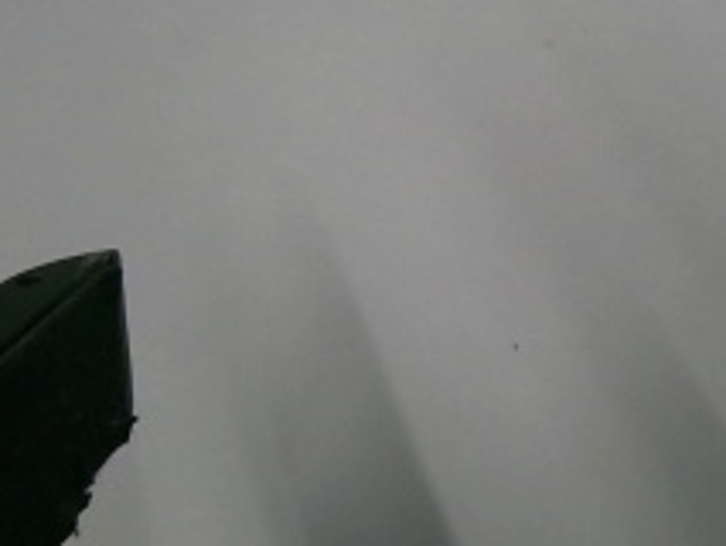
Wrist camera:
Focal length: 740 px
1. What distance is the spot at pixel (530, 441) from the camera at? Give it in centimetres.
about 12.8 cm
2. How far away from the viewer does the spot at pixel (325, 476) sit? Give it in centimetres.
about 13.5 cm
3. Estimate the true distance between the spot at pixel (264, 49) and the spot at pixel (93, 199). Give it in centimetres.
about 5.5 cm
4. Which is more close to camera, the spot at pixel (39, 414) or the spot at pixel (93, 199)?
the spot at pixel (39, 414)
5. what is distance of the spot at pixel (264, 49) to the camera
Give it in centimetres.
about 18.7 cm
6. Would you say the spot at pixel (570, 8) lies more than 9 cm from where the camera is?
yes
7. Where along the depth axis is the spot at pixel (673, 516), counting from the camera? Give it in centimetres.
about 11.8 cm
